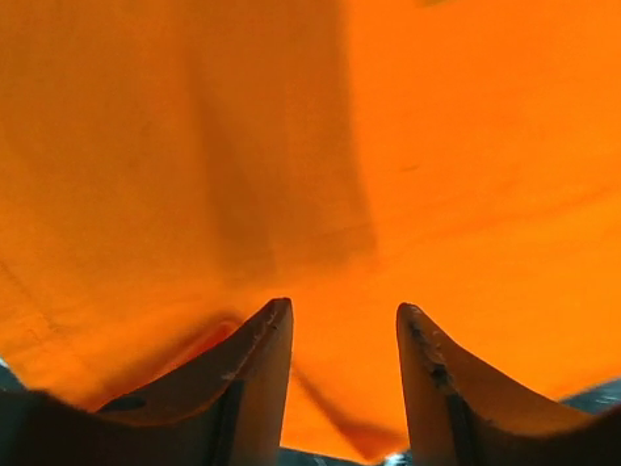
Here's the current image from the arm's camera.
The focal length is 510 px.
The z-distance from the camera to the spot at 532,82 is 14.5 centimetres.
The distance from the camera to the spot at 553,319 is 20.0 centimetres.
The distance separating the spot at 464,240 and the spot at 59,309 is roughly 13.1 centimetres.
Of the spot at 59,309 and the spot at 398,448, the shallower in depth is the spot at 59,309.
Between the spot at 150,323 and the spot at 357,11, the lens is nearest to the spot at 357,11.
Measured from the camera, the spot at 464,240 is 17.1 centimetres away.
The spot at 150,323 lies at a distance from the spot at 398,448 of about 12.9 centimetres.
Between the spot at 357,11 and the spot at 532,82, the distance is 5.6 centimetres.
